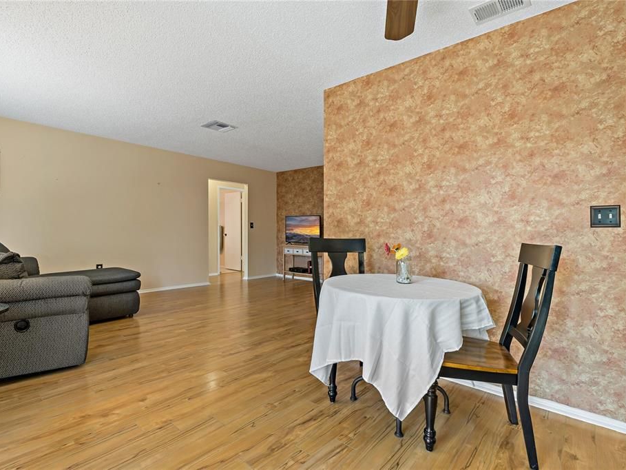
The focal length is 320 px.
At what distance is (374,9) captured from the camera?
2073 millimetres

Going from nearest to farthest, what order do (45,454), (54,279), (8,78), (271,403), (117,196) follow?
(45,454) < (271,403) < (54,279) < (8,78) < (117,196)

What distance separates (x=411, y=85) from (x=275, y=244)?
582 centimetres

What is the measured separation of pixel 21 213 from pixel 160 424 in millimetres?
4186

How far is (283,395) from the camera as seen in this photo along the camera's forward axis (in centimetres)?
211

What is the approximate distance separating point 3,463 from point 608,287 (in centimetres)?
321

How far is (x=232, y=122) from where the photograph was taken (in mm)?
4291

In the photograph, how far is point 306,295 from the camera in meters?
5.50

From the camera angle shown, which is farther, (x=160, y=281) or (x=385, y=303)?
(x=160, y=281)

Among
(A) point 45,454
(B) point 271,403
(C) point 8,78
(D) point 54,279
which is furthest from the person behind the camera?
(C) point 8,78

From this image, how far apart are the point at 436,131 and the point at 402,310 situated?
1595 mm

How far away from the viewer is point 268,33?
2.34 m

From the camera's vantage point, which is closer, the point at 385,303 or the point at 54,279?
the point at 385,303

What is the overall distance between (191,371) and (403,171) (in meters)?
2.33

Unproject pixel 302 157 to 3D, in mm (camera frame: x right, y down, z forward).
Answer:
(-202, -1549, 6398)

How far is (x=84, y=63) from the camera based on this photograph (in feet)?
9.13

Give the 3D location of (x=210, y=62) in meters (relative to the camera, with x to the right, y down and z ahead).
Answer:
(-0.88, -1.48, 2.75)

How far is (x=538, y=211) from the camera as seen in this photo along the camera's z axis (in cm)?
203

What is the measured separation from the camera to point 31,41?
8.06 feet

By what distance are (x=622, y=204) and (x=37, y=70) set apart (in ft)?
14.9

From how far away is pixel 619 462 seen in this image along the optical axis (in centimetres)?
149

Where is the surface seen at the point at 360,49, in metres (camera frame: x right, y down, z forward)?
(0.38, -1.47, 2.53)

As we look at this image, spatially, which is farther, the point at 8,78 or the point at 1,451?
the point at 8,78
